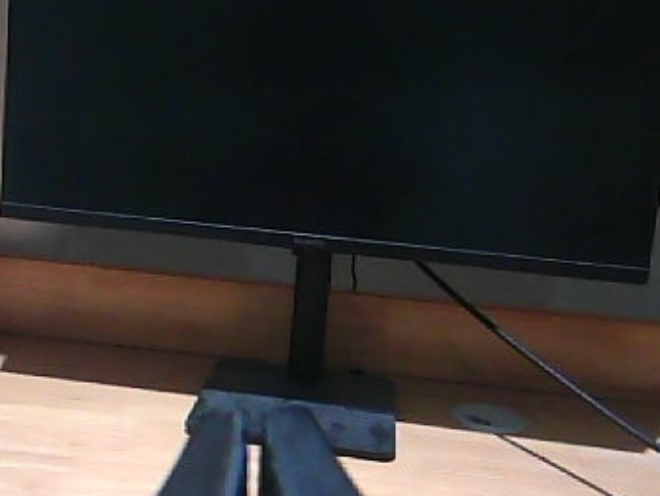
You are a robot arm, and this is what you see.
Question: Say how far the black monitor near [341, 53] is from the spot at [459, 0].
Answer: 4.0 inches

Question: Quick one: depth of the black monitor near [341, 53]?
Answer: 31.2 inches

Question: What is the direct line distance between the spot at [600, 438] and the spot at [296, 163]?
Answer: 13.9 inches

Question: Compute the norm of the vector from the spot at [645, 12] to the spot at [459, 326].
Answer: 12.8 inches

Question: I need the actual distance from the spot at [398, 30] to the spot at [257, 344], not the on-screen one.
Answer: 13.6 inches

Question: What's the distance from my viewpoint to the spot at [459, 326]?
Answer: 37.0 inches

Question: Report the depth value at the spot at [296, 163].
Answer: 31.8 inches

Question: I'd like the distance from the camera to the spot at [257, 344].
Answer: 37.9 inches

